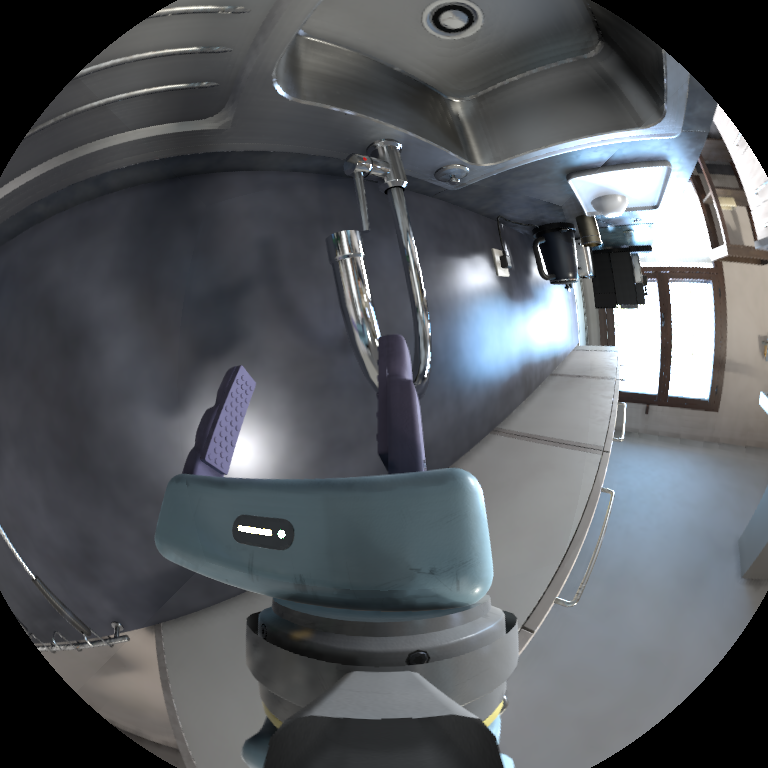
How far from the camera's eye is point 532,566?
26.8 cm

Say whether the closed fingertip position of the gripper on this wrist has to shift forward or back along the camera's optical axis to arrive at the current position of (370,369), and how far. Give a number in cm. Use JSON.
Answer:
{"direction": "forward", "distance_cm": 6.6}

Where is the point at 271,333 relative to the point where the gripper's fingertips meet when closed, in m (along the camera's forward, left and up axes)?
(0.199, 0.145, 0.050)

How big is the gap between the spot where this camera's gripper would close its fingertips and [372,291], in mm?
324

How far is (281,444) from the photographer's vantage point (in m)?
0.335

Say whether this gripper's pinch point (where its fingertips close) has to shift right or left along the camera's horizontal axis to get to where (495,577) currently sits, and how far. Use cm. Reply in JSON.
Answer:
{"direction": "right", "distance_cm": 15.7}

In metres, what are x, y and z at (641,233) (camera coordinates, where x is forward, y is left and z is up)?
(0.595, -1.101, 0.644)

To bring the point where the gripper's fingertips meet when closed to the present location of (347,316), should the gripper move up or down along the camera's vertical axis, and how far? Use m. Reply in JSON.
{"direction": "up", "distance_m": 0.029}

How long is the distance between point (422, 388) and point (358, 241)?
6.42 inches

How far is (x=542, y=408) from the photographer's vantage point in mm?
749

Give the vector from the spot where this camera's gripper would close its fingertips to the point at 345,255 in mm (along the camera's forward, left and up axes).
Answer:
(35, 23, 66)

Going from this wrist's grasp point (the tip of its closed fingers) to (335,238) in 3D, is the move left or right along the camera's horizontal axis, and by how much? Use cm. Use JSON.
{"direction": "left", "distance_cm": 3.0}

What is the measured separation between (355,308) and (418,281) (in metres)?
0.194

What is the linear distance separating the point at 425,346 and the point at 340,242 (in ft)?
0.645

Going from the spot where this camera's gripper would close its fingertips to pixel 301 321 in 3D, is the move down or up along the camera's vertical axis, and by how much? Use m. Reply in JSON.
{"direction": "up", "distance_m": 0.070}

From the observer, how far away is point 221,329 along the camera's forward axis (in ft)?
0.902

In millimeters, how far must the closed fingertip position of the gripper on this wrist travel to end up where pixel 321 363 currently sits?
264

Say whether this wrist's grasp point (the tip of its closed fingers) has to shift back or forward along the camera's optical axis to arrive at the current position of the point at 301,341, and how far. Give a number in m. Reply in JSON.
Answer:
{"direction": "forward", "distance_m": 0.227}

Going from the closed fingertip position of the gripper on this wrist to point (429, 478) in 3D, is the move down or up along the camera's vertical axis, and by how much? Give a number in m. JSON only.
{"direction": "down", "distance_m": 0.036}

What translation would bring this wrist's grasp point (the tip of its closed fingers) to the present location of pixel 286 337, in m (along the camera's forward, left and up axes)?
(0.213, 0.128, 0.047)
